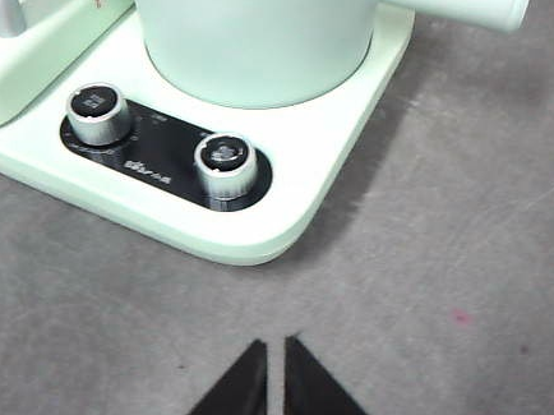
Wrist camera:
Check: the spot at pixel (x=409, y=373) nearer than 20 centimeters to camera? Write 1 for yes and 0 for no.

0

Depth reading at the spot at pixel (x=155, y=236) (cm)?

It's about 33.0 centimeters away.

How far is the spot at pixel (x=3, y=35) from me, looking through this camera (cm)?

The depth is 34.1 centimeters.

